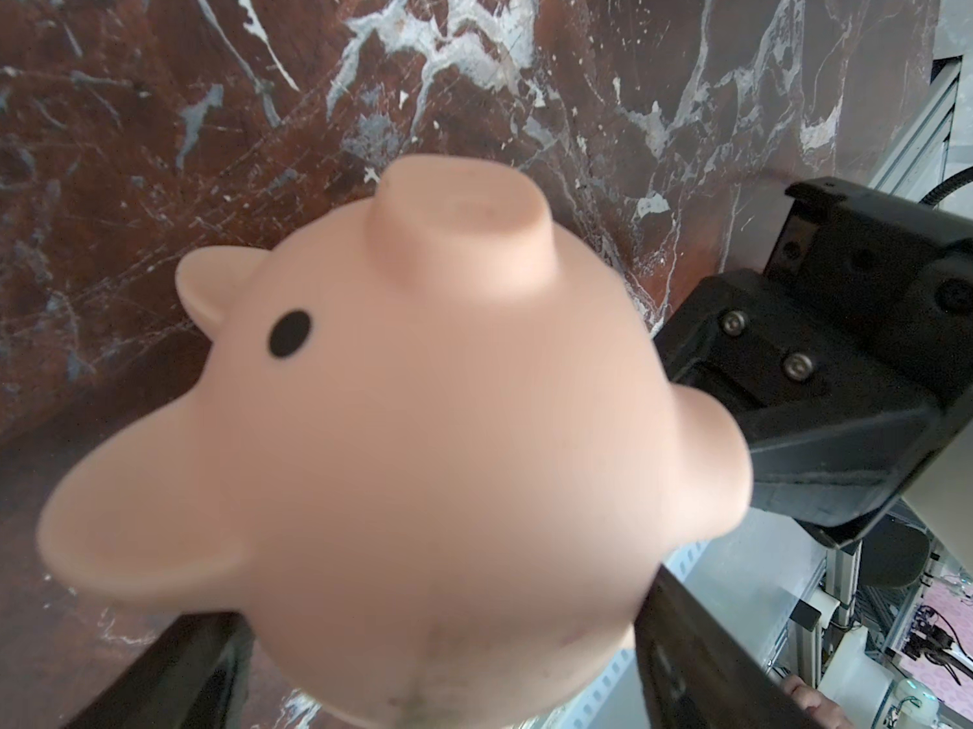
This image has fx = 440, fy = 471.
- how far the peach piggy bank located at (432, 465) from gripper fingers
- 0.049 meters
